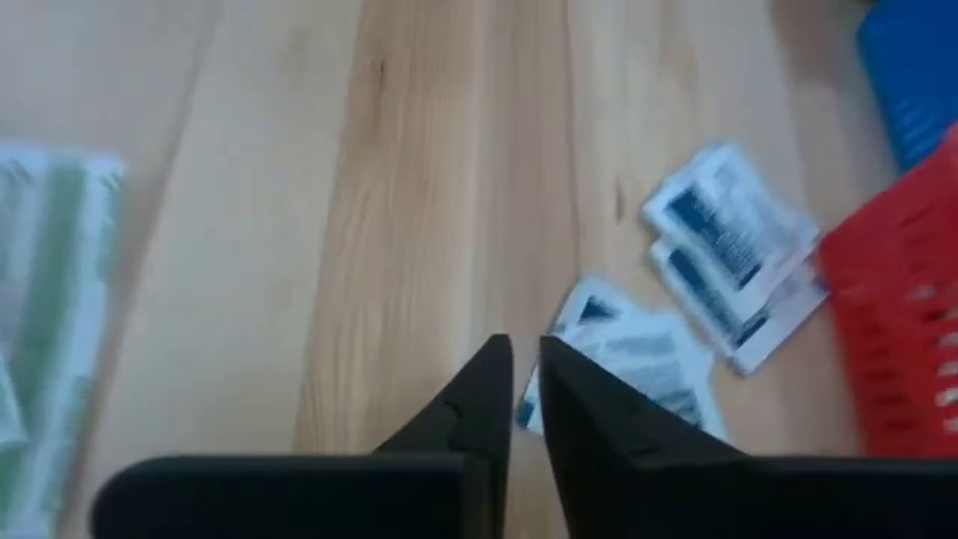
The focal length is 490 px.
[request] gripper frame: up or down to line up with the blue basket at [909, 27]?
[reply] up
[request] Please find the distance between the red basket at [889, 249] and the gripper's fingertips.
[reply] 12.5 centimetres
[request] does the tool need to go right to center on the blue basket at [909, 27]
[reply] yes
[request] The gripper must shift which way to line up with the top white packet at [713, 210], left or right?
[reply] right
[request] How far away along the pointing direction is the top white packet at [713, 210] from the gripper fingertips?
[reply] 7.4 centimetres
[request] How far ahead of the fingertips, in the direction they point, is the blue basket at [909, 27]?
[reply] 12.6 centimetres
